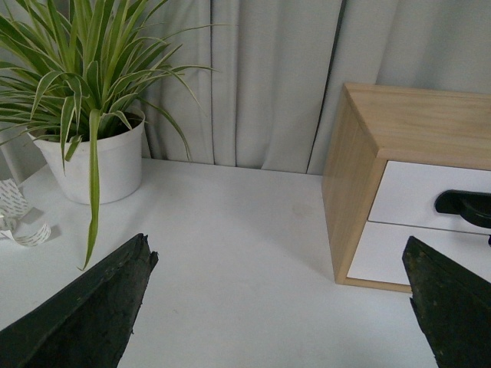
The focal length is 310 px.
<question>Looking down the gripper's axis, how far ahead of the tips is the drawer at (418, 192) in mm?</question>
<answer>198</answer>
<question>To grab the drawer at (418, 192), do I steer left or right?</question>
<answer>right</answer>
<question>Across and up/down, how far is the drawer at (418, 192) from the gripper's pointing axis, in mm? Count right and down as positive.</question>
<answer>(174, 98)</answer>
